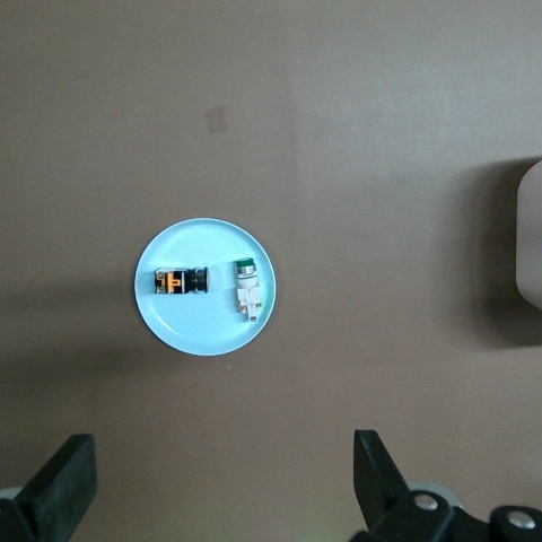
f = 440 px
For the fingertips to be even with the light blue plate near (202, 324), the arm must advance 43 cm.
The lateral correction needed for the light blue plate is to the left.
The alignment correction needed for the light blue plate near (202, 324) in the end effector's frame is 6 cm to the left and 4 cm down.
